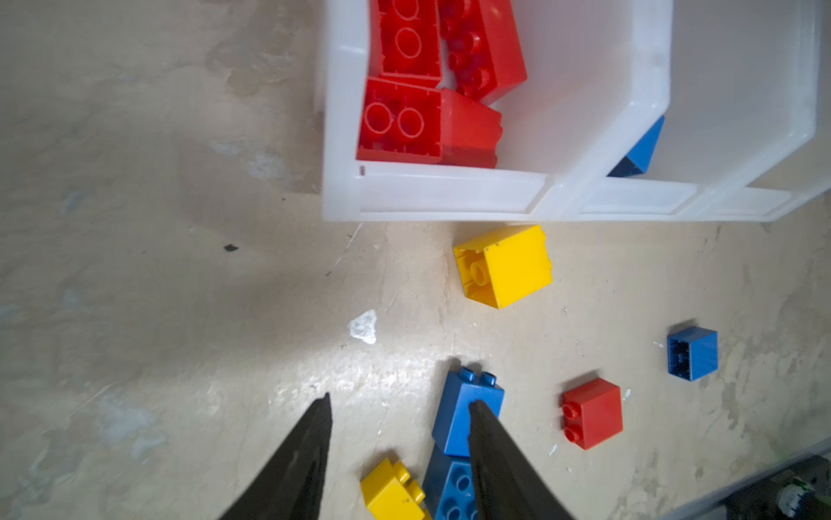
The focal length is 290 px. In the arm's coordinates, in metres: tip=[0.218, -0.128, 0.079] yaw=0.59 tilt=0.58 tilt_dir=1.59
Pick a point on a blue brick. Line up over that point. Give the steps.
Blue brick: at (448, 477)
Going straight down, the gripper lands at: (357, 354)
Gap right in the image ≈ 0.047 m
Gap up in the image ≈ -0.063 m
Image right, in the arm's axes = (cos(yaw), sin(yaw)) = (cos(0.59), sin(0.59)) = (0.831, 0.556)
Image up, in the arm's axes = (-sin(yaw), cos(yaw)) = (-0.556, 0.831)
Move = gap right * image right + gap up * image up = 0.047 * (0.831, 0.556) + (-0.063) * (-0.556, 0.831) = (0.074, -0.026) m
New position = tip + move = (0.218, -0.128) + (0.074, -0.026) = (0.292, -0.154) m
Distance to move = sqrt(0.074^2 + (-0.026)^2) = 0.078 m
Lined up already (within 0.02 m)? 0.078 >= 0.02, so no
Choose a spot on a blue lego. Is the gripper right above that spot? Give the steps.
Blue lego: at (694, 343)
Going straight down, the gripper lands at: (357, 354)
Gap right in the image ≈ 0.271 m
Gap up in the image ≈ -0.016 m (as if seen from straight overhead; perspective puts the point's pixel above the landing spot)
Image right, in the arm's axes = (cos(yaw), sin(yaw)) = (cos(0.59), sin(0.59)) = (0.831, 0.556)
Image up, in the arm's axes = (-sin(yaw), cos(yaw)) = (-0.556, 0.831)
Move = gap right * image right + gap up * image up = 0.271 * (0.831, 0.556) + (-0.016) * (-0.556, 0.831) = (0.234, 0.137) m
New position = tip + move = (0.218, -0.128) + (0.234, 0.137) = (0.452, 0.009) m
Distance to move = sqrt(0.234^2 + 0.137^2) = 0.271 m
Lined up (within 0.02 m)? 0.271 >= 0.02, so no
